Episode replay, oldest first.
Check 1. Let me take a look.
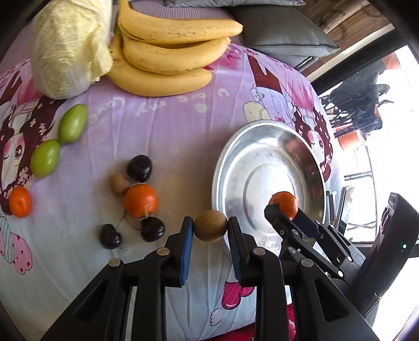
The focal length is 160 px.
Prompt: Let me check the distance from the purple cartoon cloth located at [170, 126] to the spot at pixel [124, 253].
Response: Approx. 16.9 centimetres

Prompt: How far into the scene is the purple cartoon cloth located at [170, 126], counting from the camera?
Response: Approx. 19.9 centimetres

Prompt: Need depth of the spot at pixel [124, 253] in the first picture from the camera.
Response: Approx. 15.4 centimetres

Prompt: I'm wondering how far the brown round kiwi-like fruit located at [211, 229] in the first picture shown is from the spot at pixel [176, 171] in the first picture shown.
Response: Approx. 10.2 centimetres

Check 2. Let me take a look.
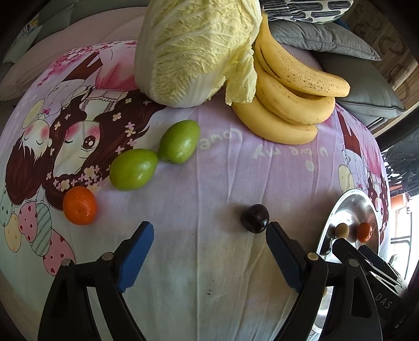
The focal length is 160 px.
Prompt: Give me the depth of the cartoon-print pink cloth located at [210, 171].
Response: Approx. 17.7 centimetres

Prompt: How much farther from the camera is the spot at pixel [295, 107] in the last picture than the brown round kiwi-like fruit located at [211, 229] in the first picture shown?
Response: 4.8 centimetres

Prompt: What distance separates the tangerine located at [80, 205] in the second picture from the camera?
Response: Approx. 11.8 centimetres

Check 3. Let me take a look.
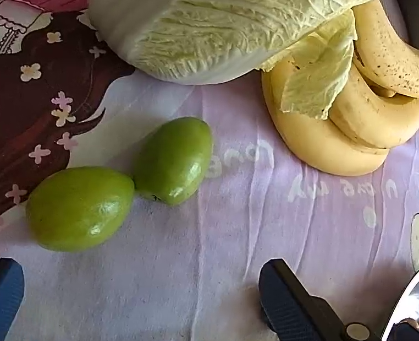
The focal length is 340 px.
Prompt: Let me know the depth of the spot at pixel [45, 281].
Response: Approx. 14.7 centimetres

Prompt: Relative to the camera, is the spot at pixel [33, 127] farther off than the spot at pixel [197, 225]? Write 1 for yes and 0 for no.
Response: 0

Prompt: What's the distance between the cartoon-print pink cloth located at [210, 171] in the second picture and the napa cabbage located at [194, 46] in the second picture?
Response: Approx. 12.6 centimetres

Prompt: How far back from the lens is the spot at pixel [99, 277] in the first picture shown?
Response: Approx. 5.2 centimetres

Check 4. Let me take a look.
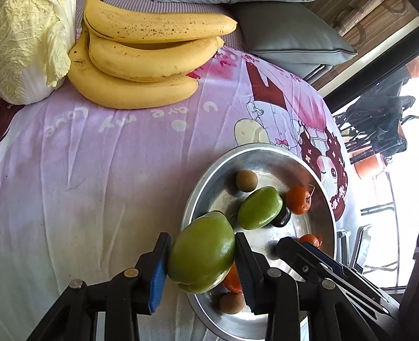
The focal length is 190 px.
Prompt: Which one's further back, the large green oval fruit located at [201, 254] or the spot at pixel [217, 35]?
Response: The spot at pixel [217, 35]

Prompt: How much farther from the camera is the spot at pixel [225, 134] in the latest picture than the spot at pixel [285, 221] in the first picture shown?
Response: 8.3 centimetres

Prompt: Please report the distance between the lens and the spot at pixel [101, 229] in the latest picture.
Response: Approx. 14.6 centimetres

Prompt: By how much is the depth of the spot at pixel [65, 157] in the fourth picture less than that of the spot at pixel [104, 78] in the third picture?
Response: 4.3 centimetres

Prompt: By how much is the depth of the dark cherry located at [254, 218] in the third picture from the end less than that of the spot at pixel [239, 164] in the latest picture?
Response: 5.5 centimetres

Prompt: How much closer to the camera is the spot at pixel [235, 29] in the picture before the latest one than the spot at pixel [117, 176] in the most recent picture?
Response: 3.0 centimetres

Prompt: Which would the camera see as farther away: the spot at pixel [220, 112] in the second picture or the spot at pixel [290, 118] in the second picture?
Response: The spot at pixel [220, 112] in the second picture

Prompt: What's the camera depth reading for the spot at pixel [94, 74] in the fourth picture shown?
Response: Approx. 15.6 centimetres

